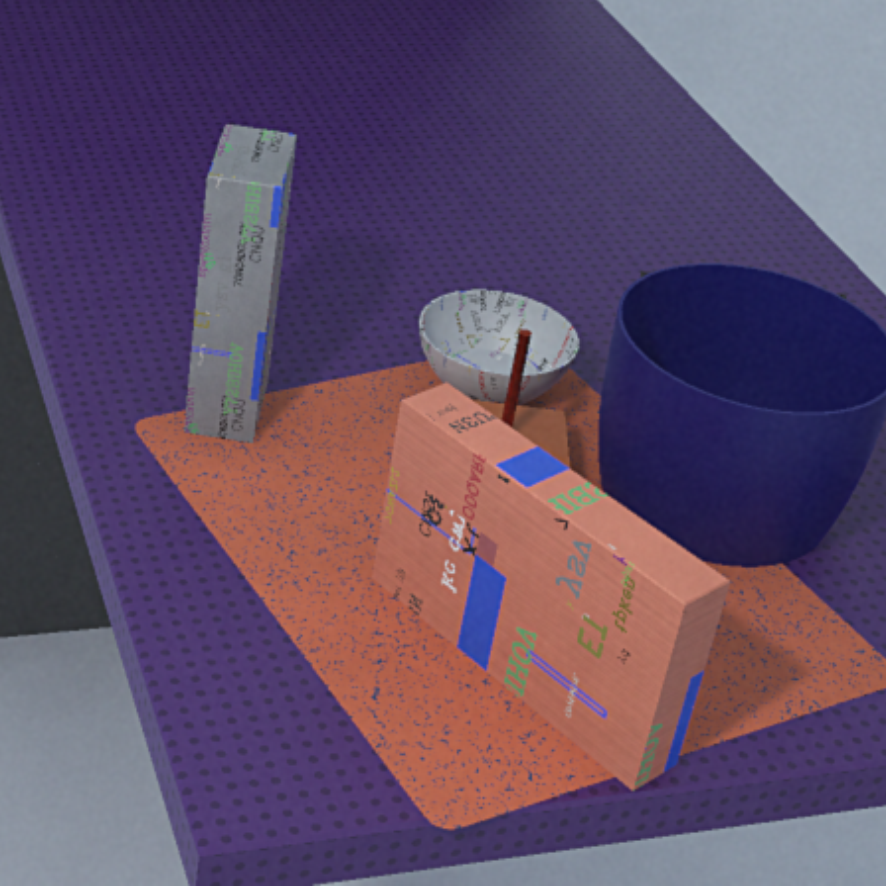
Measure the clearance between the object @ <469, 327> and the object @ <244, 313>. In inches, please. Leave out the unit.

3

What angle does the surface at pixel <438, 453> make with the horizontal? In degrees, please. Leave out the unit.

90

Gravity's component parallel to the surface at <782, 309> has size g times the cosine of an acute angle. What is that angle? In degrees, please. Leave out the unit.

1

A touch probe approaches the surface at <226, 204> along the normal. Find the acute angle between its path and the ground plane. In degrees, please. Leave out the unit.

0

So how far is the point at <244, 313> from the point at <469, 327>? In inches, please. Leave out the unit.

7

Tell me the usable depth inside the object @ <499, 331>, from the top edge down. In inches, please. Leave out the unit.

1

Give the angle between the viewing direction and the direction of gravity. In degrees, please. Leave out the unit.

56

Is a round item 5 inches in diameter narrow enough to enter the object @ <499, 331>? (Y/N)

N

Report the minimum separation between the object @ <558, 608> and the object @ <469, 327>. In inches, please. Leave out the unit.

5

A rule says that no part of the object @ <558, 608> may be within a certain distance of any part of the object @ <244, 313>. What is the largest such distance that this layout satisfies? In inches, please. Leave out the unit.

5

